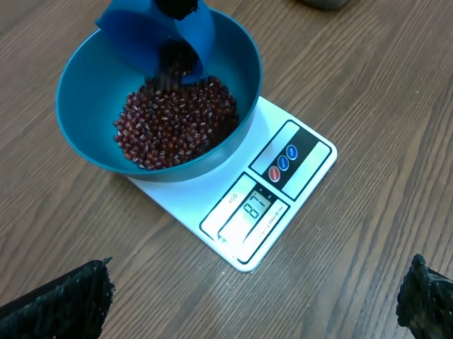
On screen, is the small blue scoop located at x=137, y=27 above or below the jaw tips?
The small blue scoop located at x=137, y=27 appears above the jaw tips in the photo.
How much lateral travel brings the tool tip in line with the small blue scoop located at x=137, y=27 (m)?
The left/right displacement of the small blue scoop located at x=137, y=27 relative to the tool tip is 0.107 m to the left.
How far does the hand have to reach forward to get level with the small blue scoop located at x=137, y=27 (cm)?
Looking down the gripper's axis, the fingertips are behind the small blue scoop located at x=137, y=27 by 22.2 cm.
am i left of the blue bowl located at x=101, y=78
No.
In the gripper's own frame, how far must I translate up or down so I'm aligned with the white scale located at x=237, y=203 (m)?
In the gripper's frame, the vertical correction needed to align with the white scale located at x=237, y=203 is 0.081 m down.
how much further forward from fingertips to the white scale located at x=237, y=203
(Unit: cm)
In the pointing direction, the distance still to close between the jaws and the white scale located at x=237, y=203 is 17.2 cm.
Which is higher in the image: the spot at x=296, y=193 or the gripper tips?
The spot at x=296, y=193 is higher in the image.
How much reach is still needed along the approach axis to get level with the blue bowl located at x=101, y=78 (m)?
Ignoring sideways offset, the blue bowl located at x=101, y=78 is ahead of the fingertips along the tool axis by 0.223 m.
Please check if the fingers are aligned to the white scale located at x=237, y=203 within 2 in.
No.
